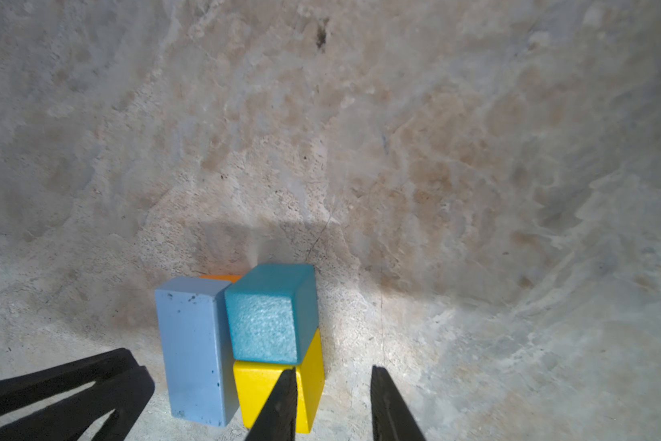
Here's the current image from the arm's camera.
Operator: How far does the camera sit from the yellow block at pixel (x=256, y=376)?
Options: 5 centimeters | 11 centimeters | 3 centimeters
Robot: 11 centimeters
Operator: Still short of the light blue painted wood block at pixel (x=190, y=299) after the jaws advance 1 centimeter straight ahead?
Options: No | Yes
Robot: Yes
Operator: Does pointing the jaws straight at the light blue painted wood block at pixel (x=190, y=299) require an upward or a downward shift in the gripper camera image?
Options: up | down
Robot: up
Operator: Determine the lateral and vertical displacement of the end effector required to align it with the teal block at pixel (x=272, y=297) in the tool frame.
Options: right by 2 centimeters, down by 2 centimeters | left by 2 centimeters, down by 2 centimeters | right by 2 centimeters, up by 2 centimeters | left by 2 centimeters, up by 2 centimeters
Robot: left by 2 centimeters, up by 2 centimeters
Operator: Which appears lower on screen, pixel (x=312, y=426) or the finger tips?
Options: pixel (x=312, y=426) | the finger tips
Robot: pixel (x=312, y=426)
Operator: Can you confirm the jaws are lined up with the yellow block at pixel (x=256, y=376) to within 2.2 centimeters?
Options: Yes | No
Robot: No
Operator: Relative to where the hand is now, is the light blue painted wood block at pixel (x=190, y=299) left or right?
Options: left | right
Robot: left
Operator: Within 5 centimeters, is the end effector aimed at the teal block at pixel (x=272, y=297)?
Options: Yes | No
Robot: Yes
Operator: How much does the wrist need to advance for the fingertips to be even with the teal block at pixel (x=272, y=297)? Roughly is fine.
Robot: 2 centimeters.
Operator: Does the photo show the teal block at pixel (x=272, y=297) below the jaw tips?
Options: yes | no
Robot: no
